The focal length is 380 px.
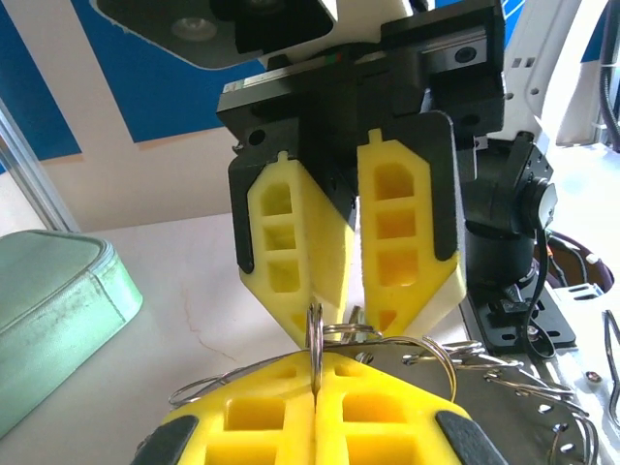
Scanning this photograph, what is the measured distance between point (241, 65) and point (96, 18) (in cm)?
23.9

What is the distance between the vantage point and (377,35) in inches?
4.58

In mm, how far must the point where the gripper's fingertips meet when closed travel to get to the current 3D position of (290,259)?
35

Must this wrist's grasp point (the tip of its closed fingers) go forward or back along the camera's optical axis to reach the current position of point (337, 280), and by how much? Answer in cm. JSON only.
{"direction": "forward", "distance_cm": 4.1}

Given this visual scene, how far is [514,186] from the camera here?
0.964 ft

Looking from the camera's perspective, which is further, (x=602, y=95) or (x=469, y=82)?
(x=602, y=95)

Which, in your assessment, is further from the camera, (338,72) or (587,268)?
(587,268)

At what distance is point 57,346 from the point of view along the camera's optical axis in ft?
1.252

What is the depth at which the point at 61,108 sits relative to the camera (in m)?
0.678

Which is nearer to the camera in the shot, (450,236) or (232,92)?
(450,236)

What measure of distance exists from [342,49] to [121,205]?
2.506ft

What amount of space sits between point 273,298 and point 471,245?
0.964 ft

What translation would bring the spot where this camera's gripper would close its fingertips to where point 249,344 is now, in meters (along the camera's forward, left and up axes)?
(0.294, 0.064, -0.080)

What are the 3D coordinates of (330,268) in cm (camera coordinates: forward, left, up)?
(12.8, -0.7, -1.2)

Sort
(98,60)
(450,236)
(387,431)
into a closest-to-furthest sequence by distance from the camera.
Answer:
(387,431) → (450,236) → (98,60)

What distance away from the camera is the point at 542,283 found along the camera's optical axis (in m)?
0.325

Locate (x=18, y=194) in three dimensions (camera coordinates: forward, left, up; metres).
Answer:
(0.732, 0.567, 0.073)

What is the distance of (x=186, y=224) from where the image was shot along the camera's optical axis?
64.8cm

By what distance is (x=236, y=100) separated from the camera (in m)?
0.129

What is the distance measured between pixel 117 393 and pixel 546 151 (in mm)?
445

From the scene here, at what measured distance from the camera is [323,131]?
0.135 meters

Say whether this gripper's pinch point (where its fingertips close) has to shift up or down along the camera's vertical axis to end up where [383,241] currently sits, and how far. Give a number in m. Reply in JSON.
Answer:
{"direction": "up", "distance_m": 0.032}

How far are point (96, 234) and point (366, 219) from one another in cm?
72.4

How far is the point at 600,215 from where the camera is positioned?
44.4 centimetres

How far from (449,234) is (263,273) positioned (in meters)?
0.055

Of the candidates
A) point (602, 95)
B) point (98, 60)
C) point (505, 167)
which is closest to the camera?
point (505, 167)

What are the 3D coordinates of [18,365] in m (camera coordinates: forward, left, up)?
(0.352, 0.273, -0.125)
